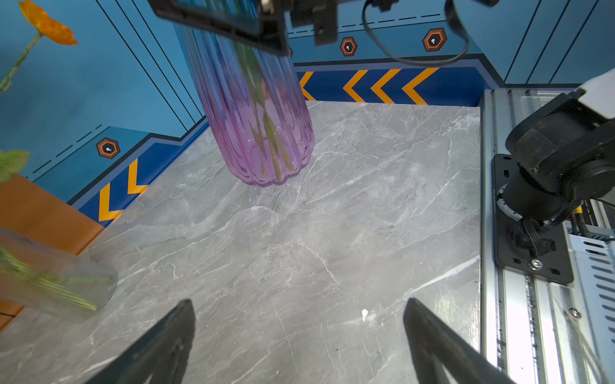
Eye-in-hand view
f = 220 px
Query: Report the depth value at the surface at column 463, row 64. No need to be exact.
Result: 19 inches
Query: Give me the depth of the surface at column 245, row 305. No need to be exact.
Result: 13 inches
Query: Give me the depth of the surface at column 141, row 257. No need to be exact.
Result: 17 inches
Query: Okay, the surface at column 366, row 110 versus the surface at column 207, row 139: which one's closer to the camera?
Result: the surface at column 366, row 110
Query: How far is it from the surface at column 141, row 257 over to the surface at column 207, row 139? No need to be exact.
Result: 14 inches
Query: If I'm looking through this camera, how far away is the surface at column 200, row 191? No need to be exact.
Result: 20 inches
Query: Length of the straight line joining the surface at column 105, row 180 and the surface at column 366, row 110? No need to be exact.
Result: 26 inches
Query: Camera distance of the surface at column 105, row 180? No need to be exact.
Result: 21 inches
